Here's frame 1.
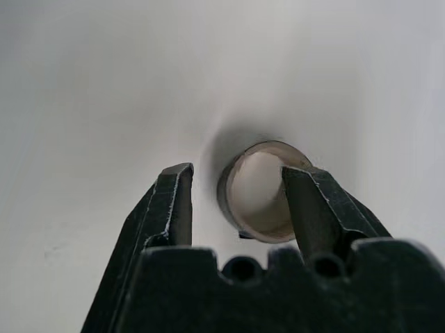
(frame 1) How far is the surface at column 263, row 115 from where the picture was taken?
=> 15.7cm, roughly.
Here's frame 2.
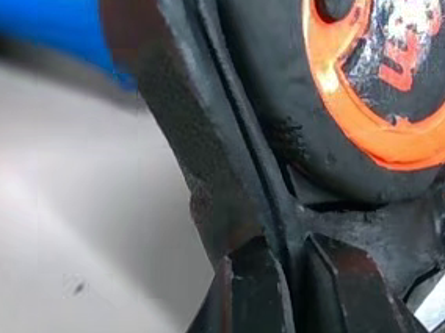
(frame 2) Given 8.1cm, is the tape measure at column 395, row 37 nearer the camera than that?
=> nope
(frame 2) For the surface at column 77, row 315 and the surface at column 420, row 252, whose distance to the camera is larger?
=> Looks like the surface at column 77, row 315.
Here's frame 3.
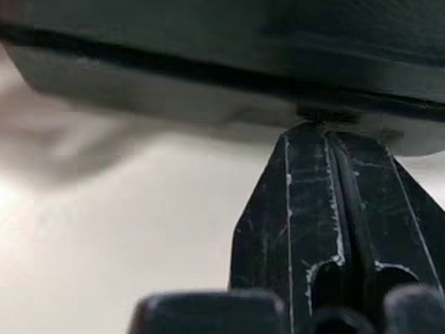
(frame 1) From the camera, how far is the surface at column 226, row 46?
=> The camera is 15.6cm from the surface at column 226, row 46.
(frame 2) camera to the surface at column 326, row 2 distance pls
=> It's roughly 9.9cm from the lens.
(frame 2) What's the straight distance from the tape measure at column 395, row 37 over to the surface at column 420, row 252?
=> 4.2cm
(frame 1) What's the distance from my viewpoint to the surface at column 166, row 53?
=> The depth is 14.5cm.
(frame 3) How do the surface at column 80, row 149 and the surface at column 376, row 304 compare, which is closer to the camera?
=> The surface at column 376, row 304.
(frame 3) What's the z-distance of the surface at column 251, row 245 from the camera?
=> 6.8cm from the camera.
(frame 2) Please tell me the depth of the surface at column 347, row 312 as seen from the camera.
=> Around 7.2cm.
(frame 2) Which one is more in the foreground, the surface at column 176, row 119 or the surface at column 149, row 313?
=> The surface at column 176, row 119 is nearer the lens.
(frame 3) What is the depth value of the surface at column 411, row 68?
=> The surface at column 411, row 68 sits about 7.3cm away.
